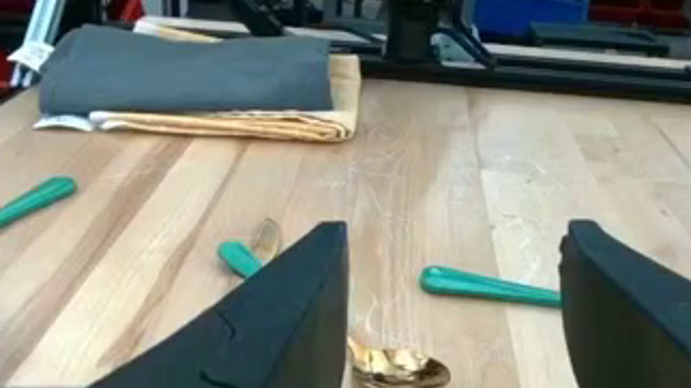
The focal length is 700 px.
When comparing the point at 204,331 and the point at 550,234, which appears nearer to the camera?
the point at 204,331

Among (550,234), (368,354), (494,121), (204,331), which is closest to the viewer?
(204,331)

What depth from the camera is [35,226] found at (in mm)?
436

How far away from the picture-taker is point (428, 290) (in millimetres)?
392

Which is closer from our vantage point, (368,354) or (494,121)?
(368,354)

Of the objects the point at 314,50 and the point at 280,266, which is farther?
the point at 314,50

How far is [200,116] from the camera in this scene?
583mm

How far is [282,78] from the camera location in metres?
0.62

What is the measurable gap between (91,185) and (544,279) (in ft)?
1.01

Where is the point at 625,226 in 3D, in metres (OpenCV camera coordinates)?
(0.197, 0.022, 0.476)

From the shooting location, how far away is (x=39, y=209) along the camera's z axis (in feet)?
1.50

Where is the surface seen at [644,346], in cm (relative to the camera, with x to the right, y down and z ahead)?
(3.4, 1.7, 7.7)

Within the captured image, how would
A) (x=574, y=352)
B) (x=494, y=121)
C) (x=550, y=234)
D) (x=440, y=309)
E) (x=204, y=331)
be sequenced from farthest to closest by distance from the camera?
1. (x=494, y=121)
2. (x=550, y=234)
3. (x=440, y=309)
4. (x=574, y=352)
5. (x=204, y=331)

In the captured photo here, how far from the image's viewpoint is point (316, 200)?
1.591 ft

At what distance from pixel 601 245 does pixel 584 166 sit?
0.50m

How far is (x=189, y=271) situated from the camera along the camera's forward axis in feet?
1.31

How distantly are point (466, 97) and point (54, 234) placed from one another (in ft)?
1.40

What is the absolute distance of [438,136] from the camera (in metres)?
0.60

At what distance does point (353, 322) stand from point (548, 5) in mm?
2764

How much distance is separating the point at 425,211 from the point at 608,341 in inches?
15.56

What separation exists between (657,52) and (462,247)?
212.2 centimetres

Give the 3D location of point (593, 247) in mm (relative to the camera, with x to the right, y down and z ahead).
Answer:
(34, 7, 93)

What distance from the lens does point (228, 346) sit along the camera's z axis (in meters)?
0.07
